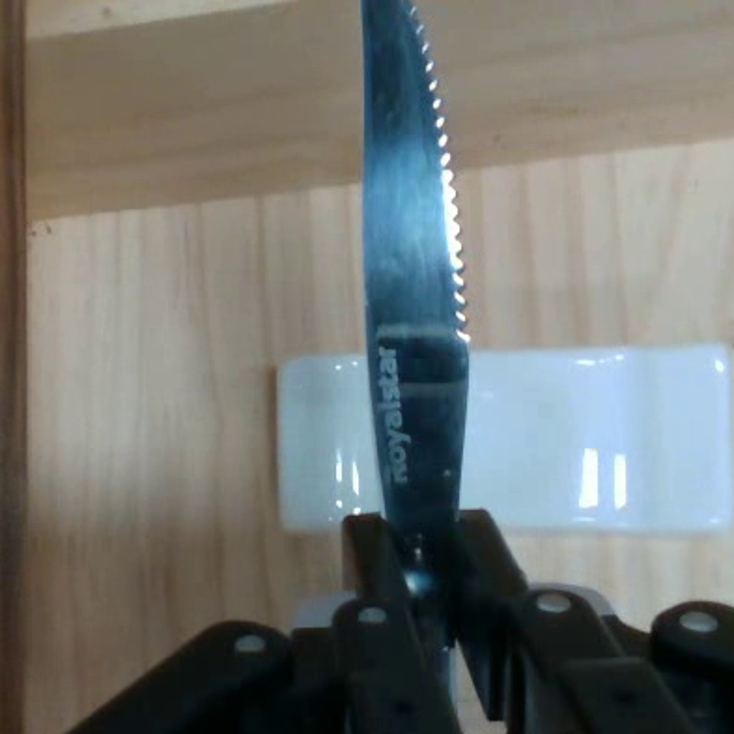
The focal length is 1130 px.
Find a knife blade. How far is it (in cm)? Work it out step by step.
Location: (415, 312)
Edge pixels: (364, 273), (461, 270)
Apparent span = √((461 − 364)² + (273 − 270)²) = 97 px
Real span ≈ 1.5 cm
Distance = focal length × real span ÷ apparent span = 1130 × 1.5 ÷ 97 = 17.5 cm
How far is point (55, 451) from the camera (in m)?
0.303
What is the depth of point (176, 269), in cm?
30.5
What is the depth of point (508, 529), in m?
0.259
